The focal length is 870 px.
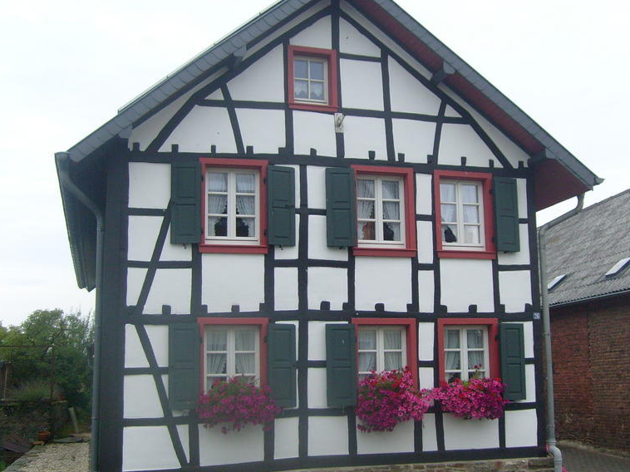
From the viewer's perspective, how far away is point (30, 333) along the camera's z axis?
92.9ft

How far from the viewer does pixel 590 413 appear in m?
19.7

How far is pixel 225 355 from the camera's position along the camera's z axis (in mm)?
11907

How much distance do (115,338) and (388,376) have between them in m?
3.77

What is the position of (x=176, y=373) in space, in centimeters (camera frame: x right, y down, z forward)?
(-179, 179, 1139)

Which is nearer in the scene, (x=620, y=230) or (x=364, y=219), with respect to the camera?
(x=364, y=219)

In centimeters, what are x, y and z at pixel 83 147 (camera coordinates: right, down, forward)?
(-295, -113, 1126)

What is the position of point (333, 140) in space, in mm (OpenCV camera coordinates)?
(276, -1411, 12800)

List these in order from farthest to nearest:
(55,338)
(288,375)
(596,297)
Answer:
(55,338) → (596,297) → (288,375)

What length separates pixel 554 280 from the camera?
22.4m

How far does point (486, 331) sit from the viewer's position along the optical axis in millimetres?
12988

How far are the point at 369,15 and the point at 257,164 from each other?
9.76 feet

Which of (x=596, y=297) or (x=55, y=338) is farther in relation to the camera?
(x=55, y=338)

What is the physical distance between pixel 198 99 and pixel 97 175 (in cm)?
192

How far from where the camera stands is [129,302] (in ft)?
37.9

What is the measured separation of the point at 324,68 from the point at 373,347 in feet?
13.9

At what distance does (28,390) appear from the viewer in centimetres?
1774

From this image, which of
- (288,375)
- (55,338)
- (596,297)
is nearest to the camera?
(288,375)

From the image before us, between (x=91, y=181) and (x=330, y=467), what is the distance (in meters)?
5.35

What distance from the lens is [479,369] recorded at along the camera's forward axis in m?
12.8

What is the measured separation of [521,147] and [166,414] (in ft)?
22.0

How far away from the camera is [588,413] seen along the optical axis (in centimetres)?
1973

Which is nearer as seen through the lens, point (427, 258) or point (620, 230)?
point (427, 258)
